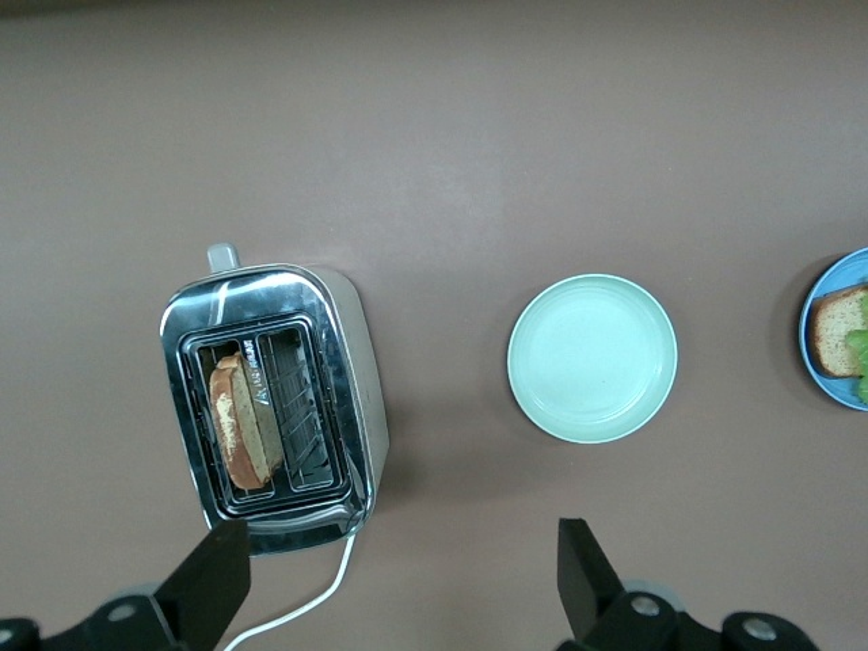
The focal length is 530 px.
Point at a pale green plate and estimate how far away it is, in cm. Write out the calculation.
Pixel: (592, 358)
Opposite edges: (507, 358), (676, 358)
Size in the image = 676 - 507 = 169 px
True size ~ 19.7 cm
Distance = focal length * true size / size in the image = 530 * 19.7 / 169 = 61.8 cm
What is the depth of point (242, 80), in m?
0.59
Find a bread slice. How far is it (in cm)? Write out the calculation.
Pixel: (251, 448)
Opposite edges: (229, 358), (261, 486)
Size in the image = sqrt((261 - 229)**2 + (486 - 358)**2) = 132 px
True size ~ 10.7 cm
Distance = focal length * true size / size in the image = 530 * 10.7 / 132 = 43.0 cm
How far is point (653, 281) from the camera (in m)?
0.62
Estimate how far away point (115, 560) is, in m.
0.64
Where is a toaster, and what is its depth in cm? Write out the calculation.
Pixel: (293, 319)
Opposite edges: (251, 266), (307, 547)
Size in the image = sqrt((307 - 251)**2 + (547 - 266)**2) = 287 px
True size ~ 24.5 cm
Distance = focal length * true size / size in the image = 530 * 24.5 / 287 = 45.2 cm
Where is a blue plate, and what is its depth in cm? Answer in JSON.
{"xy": [848, 271], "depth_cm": 60.8}
